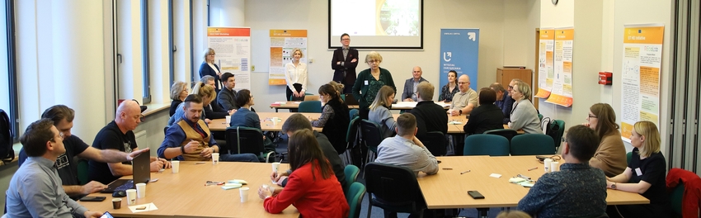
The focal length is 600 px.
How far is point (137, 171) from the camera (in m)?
4.086
